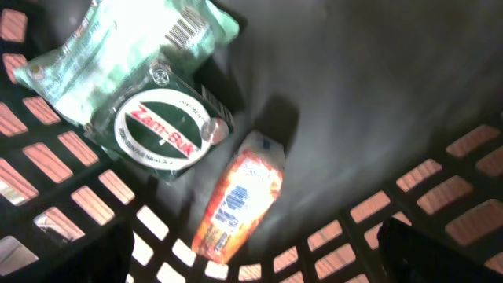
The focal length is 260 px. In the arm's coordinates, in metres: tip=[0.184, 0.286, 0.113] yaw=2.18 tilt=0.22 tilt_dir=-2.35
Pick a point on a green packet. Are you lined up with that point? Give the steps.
Green packet: pixel (161, 122)
Spot straight below the gripper: (255, 185)
Gap right in the image ~ -0.055 m
Gap up in the image ~ 0.031 m
Image right, in the arm's axes = (cos(yaw), sin(yaw)) = (cos(2.18), sin(2.18)) = (-0.572, 0.820)
Image up, in the arm's axes = (-sin(yaw), cos(yaw)) = (-0.820, -0.572)
Move = gap right * image right + gap up * image up = -0.055 * (-0.572, 0.820) + 0.031 * (-0.820, -0.572) = (0.006, -0.063) m
New position = tip + move = (0.184, 0.286) + (0.006, -0.063) = (0.190, 0.223) m
Distance to move = sqrt(0.006**2 + (-0.063)**2) = 0.063 m
Lined up (within 0.02 m)? 0.063 >= 0.02, so no
